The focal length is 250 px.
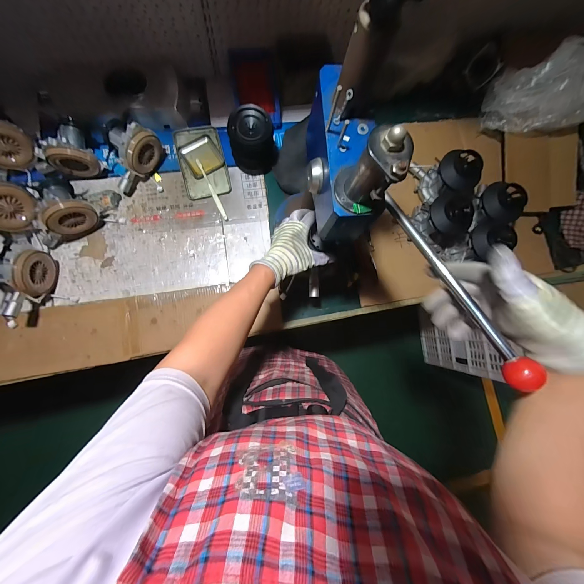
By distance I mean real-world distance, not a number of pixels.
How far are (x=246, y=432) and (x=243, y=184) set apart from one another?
0.648 m

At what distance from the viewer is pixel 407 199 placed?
2.482 ft

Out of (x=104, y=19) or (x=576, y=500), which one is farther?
(x=104, y=19)

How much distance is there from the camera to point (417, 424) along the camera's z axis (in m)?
1.355

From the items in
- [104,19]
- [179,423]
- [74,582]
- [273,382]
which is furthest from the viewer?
[104,19]

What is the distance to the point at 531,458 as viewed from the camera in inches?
10.52

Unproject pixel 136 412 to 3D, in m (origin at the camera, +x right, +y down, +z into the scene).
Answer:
(-0.136, 0.105, 0.222)

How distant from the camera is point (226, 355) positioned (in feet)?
1.064

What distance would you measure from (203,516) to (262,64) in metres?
0.897

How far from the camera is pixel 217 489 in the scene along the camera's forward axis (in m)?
0.168

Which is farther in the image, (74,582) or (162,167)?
(162,167)

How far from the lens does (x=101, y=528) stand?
144 mm

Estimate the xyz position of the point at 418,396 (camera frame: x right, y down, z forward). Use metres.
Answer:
(0.684, 0.568, 1.378)

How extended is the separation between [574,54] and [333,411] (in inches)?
39.06

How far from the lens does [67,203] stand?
1.826 feet

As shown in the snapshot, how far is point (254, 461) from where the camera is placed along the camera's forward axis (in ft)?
0.613

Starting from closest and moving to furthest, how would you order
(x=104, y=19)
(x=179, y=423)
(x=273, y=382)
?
(x=179, y=423)
(x=273, y=382)
(x=104, y=19)

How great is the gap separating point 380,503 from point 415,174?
0.804 m

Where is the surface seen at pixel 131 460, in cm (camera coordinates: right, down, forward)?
(-11.8, 12.4, 18.8)

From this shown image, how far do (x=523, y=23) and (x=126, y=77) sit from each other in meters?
1.327

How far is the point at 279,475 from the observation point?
17.8cm

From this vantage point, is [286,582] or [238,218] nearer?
[286,582]

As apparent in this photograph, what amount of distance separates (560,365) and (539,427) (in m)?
0.070
